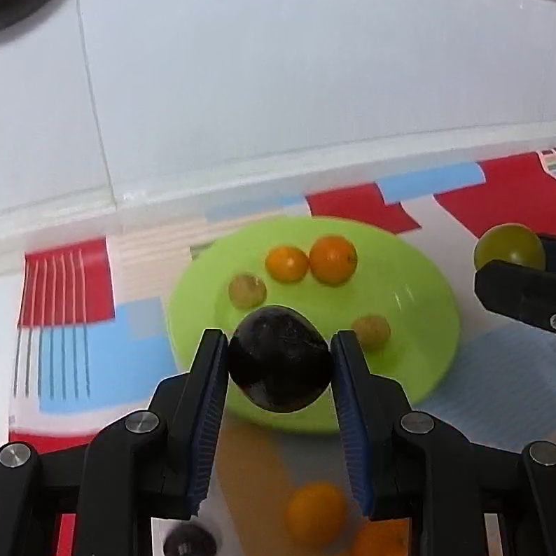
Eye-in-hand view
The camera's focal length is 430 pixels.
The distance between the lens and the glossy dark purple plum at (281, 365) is 0.103 m.
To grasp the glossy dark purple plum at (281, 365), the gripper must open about 0.029 m.
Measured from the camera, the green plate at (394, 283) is 0.343 m away.
